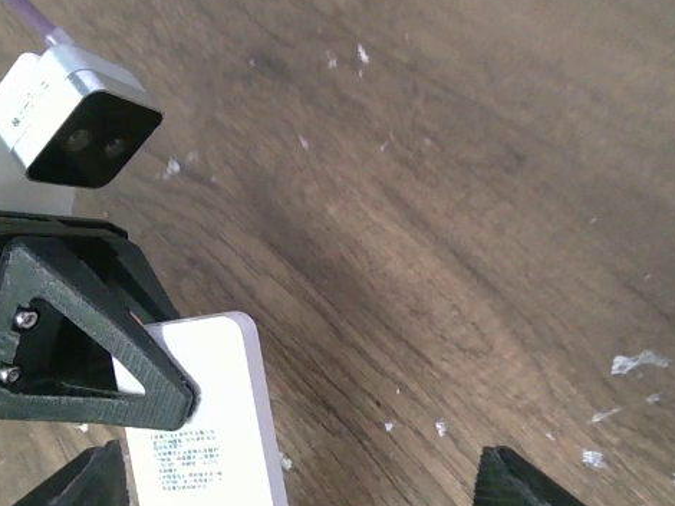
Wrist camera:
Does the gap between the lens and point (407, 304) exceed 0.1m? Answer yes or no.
Yes
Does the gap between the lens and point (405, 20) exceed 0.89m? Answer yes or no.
No
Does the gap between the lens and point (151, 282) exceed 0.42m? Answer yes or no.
No
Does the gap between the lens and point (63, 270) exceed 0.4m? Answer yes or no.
No
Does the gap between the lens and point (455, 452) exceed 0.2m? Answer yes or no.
Yes
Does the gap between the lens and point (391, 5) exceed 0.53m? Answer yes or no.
No
